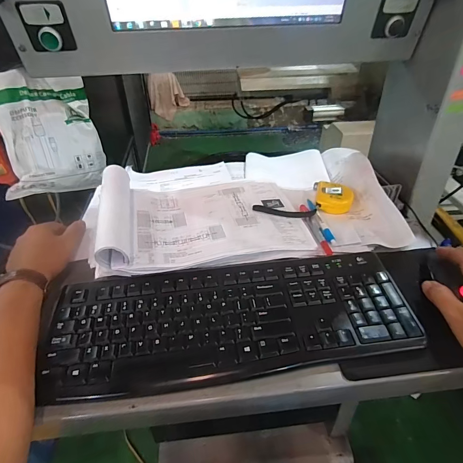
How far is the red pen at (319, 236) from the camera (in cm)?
50.5
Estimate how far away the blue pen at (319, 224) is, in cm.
51.8
